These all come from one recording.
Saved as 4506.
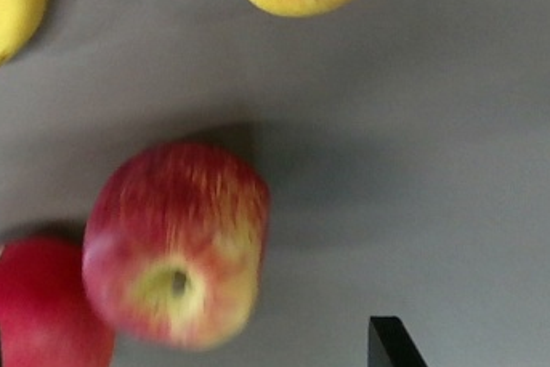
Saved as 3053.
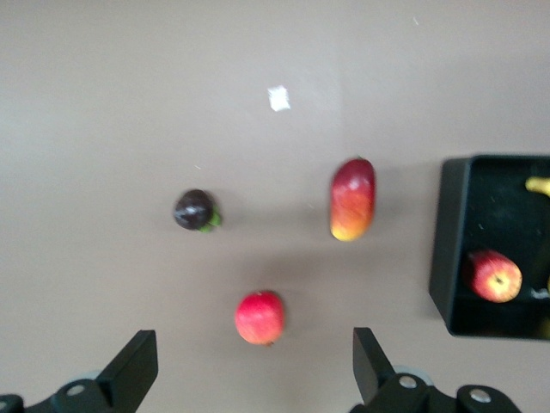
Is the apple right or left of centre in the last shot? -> right
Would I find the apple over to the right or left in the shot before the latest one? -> left
